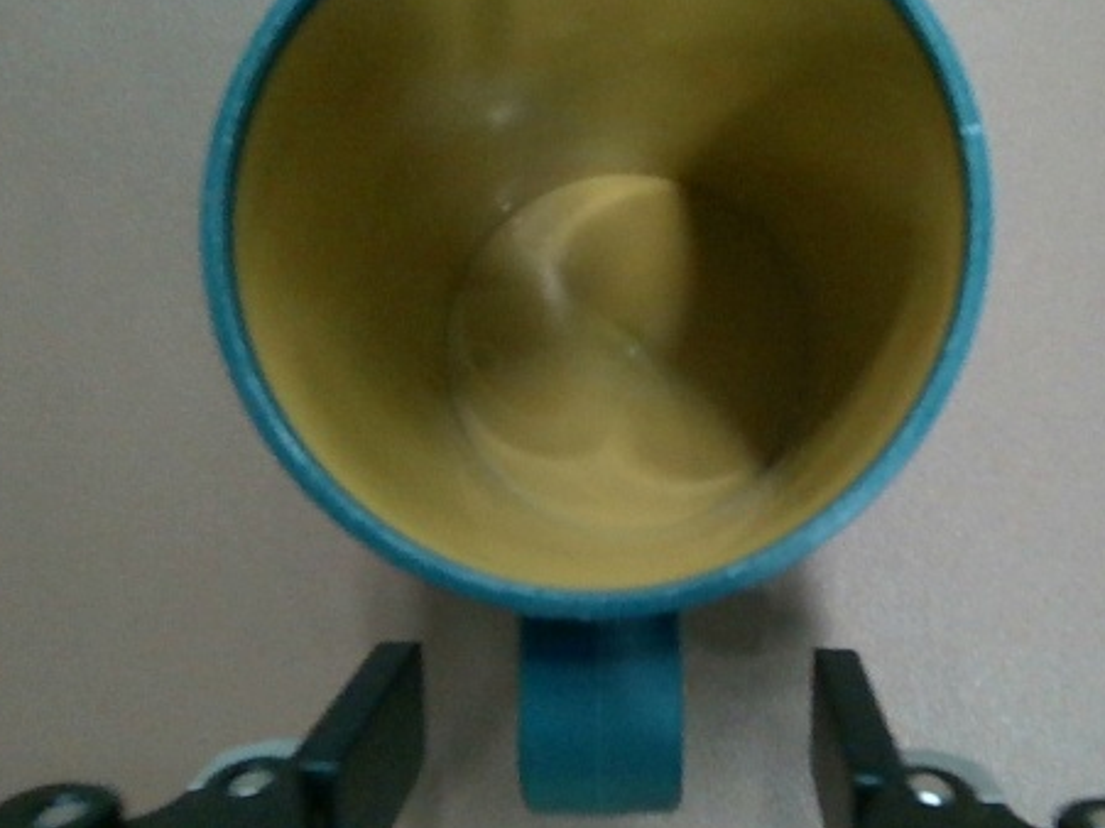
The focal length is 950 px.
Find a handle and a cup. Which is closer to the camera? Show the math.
Handle: at (601, 745), depth ~ 10.3 cm
Cup: at (596, 224), depth ~ 19.4 cm
Compare the depths: 10.3 < 19.4
Answer: handle
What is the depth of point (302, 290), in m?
0.114
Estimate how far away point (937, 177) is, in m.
0.107
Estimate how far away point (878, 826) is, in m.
0.105
